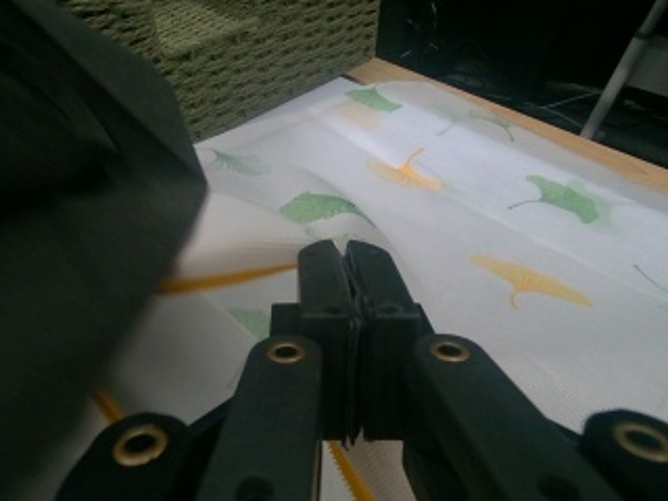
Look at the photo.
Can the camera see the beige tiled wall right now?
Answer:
Nope.
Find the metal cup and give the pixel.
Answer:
I'd need a view that shows the metal cup, and this one doesn't.
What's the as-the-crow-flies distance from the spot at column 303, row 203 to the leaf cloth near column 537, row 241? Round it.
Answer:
15 centimetres.
